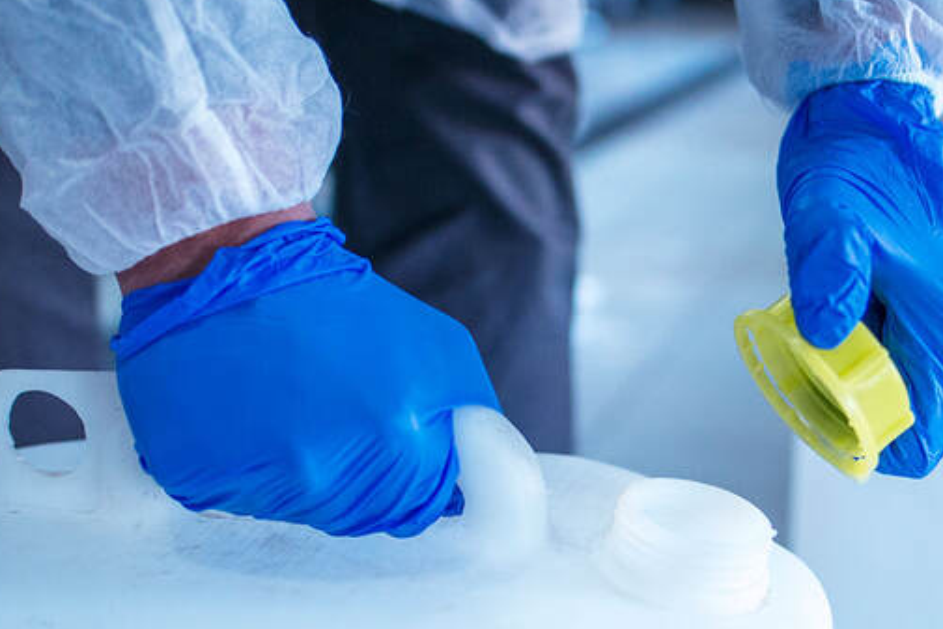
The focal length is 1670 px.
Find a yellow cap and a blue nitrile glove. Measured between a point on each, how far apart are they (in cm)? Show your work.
Yellow cap: at (826, 387), depth ≈ 56.0 cm
Blue nitrile glove: at (887, 251), depth ≈ 58.0 cm
Difference across the image ≈ 5.4 cm
Depth difference = 58.0 - 56.0 = 2.0 cm
Straight-line distance = √(difference across the image² + depth difference²) = √(5.4² + 2.0²) = 5.8 cm
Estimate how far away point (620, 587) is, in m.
0.54
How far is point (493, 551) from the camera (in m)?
0.56
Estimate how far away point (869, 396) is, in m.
0.56
